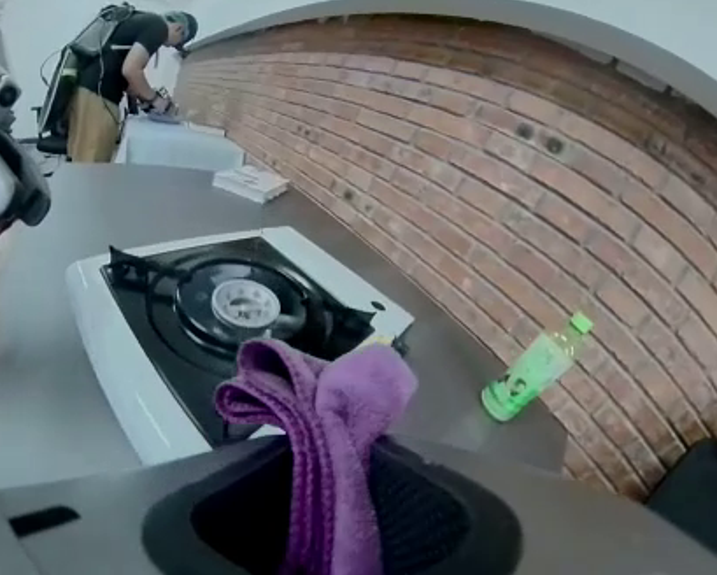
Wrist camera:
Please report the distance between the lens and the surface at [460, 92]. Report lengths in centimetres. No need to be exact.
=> 58 cm, roughly.
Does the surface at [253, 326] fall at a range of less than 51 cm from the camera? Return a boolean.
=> True
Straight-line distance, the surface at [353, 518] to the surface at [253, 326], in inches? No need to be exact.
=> It comes to 7 in.
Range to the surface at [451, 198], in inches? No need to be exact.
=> Roughly 25 in.
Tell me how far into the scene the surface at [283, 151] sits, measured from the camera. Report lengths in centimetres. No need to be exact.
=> Somewhere near 107 cm.
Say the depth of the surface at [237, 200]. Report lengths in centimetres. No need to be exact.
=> It's 67 cm away.
